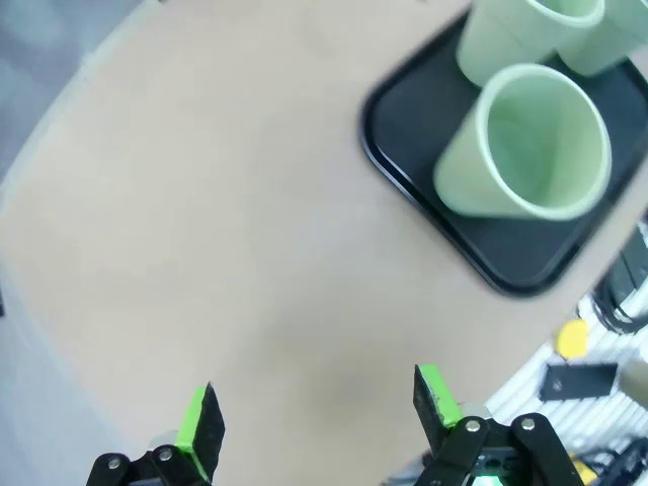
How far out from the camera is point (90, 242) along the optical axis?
1.177ft

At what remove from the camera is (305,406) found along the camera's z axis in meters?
0.349

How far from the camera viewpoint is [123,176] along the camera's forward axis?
35.1 cm

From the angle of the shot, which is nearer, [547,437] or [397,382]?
[547,437]

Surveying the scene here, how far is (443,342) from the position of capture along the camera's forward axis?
0.334 metres

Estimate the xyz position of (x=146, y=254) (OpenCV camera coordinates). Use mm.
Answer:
(-184, 7, 353)

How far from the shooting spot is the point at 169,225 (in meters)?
0.349

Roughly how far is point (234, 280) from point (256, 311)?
0.036 meters

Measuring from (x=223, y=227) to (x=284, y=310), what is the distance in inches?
3.89

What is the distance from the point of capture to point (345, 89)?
32.7cm

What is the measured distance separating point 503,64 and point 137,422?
53.3cm

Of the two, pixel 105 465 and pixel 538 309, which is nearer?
pixel 105 465

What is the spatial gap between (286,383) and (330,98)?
0.281 m

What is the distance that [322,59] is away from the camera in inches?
12.89

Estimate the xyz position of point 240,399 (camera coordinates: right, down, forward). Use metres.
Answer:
(-0.086, 0.159, 0.355)

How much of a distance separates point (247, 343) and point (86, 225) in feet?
0.753

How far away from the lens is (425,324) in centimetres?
33.4

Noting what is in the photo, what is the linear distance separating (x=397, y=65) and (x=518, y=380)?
46.0 cm

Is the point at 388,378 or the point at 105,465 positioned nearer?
the point at 105,465

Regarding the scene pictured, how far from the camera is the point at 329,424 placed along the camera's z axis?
1.144 ft

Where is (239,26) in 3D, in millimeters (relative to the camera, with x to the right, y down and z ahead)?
(-88, -234, 333)
